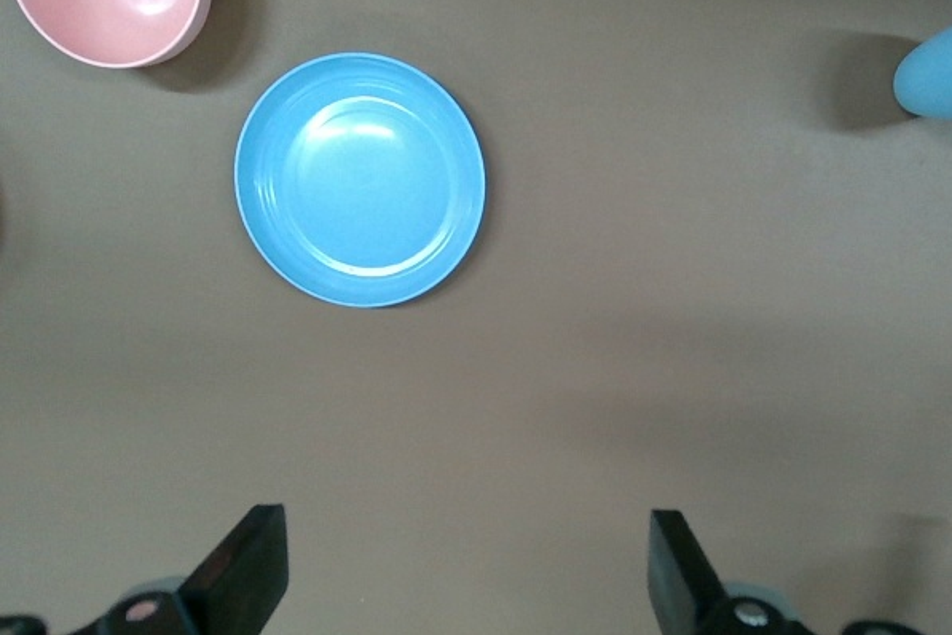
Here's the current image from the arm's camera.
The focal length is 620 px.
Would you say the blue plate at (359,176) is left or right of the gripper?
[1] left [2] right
[1]
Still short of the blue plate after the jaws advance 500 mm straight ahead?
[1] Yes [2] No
[2]
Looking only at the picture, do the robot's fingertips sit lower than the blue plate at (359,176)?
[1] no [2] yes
[2]
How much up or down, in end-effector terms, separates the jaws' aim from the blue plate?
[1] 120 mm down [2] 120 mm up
[2]
